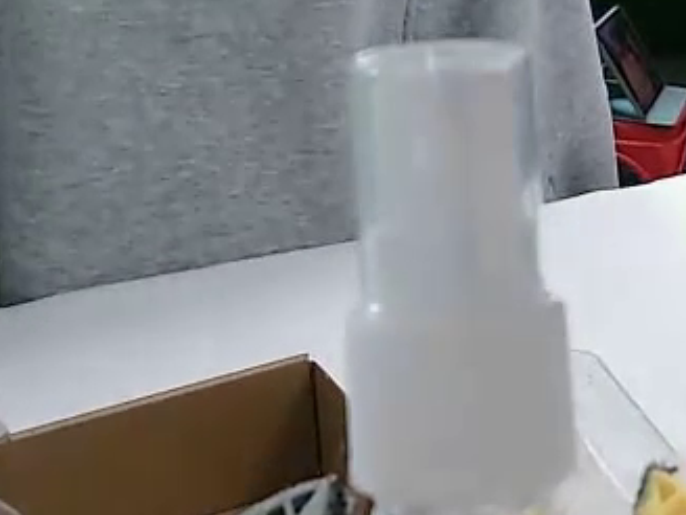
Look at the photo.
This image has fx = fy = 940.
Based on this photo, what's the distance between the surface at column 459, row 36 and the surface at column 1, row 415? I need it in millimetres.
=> Around 299 mm
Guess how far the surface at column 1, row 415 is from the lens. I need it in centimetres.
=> Around 38 cm
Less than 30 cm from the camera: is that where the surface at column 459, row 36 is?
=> No
